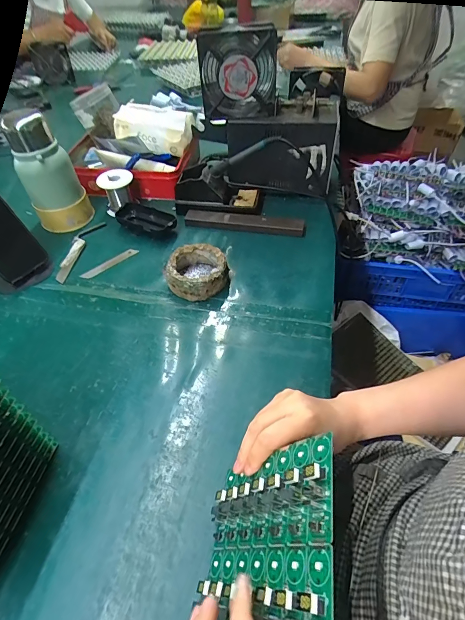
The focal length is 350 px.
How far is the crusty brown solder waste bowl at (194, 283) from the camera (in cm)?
52.1
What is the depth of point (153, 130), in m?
0.640
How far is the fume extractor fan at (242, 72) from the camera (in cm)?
54.7
